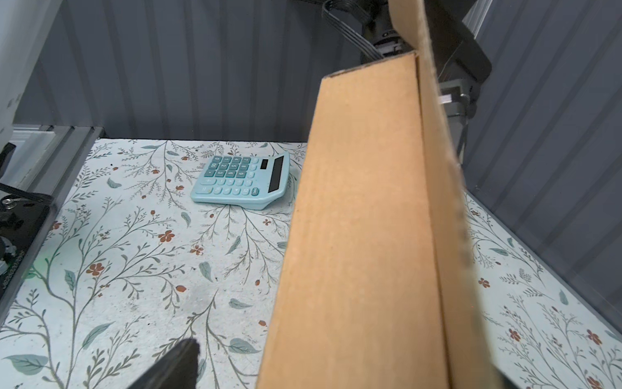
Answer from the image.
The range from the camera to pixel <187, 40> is 512 mm.
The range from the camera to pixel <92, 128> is 542 mm.
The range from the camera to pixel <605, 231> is 404 mm.
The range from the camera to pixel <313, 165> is 110 mm.
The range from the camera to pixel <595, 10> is 407 mm.
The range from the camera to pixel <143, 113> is 559 mm.
